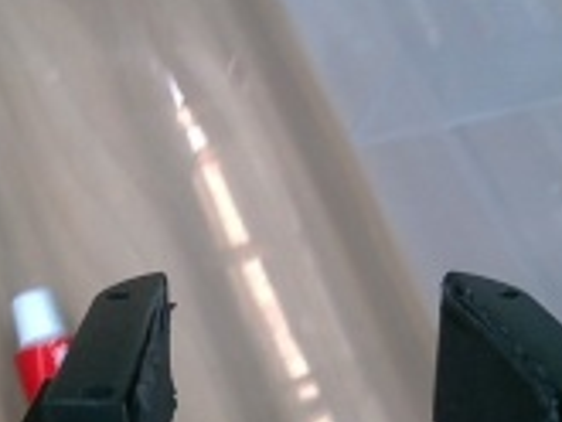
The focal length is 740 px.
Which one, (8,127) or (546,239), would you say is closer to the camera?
(8,127)

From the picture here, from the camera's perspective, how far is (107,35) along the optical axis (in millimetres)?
300

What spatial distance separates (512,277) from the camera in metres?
0.293

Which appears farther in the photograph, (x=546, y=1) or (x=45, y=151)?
(x=546, y=1)

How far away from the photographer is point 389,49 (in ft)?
1.088

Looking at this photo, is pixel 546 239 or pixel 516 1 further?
pixel 516 1

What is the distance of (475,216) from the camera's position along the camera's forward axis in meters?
0.302

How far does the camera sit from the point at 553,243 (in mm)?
305

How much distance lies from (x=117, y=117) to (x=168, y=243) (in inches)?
2.19

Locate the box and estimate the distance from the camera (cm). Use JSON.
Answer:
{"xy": [291, 93], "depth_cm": 30.8}

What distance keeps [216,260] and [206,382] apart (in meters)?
0.046

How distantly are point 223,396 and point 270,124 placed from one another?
0.368 ft

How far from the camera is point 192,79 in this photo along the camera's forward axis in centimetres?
30.0

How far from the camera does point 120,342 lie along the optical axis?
82mm

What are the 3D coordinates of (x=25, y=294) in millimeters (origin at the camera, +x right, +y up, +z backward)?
(-79, -26, -223)

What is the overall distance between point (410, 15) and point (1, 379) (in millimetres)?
234

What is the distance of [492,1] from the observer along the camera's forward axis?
362 millimetres

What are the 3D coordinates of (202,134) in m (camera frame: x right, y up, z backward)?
(-0.031, 0.029, -0.289)
